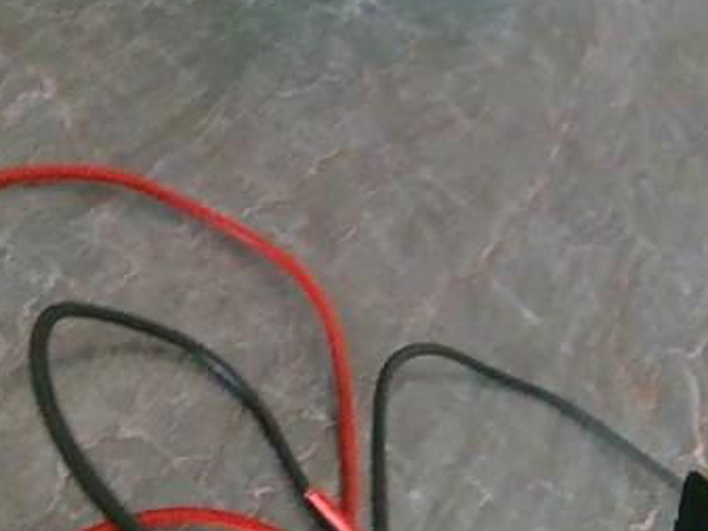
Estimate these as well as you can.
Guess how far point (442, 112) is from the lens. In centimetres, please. That's 28 centimetres.
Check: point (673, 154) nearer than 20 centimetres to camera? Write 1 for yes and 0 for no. 0
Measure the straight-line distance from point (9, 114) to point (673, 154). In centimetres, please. I'd say 28 centimetres.
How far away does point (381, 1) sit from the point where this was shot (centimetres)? I'd estimate 29 centimetres.
